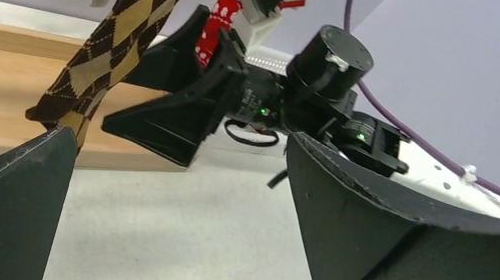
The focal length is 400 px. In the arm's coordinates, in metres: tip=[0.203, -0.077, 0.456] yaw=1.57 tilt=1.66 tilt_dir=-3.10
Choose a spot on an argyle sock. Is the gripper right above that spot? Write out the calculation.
Argyle sock: pixel (115, 40)
Where the gripper would land: below the picture
Offset right in the picture: about -0.022 m
Offset up in the picture: about 0.122 m
Picture right, in the arm's axes = (cos(yaw), sin(yaw)) = (cos(1.57), sin(1.57)) = (0.001, 1.000)
Picture up, in the arm's axes = (-sin(yaw), cos(yaw)) = (-1.000, 0.001)
Move = offset right * picture right + offset up * picture up = -0.022 * (0.001, 1.000) + 0.122 * (-1.000, 0.001) = (-0.122, -0.022) m
Target = tip + move = (0.203, -0.077) + (-0.122, -0.022) = (0.081, -0.099) m
Length of the move = sqrt((-0.122)^2 + (-0.022)^2) = 0.124 m
Lined up (within 0.02 m)? 0.124 >= 0.02, so no
